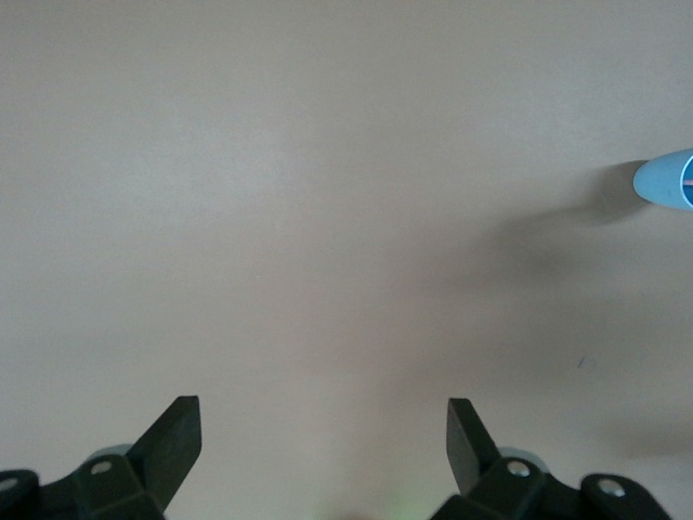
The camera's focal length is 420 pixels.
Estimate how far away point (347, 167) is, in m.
0.58
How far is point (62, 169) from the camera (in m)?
0.58
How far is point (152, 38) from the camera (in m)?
0.55
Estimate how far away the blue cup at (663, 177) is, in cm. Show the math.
Actual size ≈ 6.2 cm
Endpoints: (663, 156), (663, 205)
Apparent size = 205 - 156 = 49 px
Depth = focal length · actual size / apparent size = 420 · 6.2 / 49 = 53.1 cm
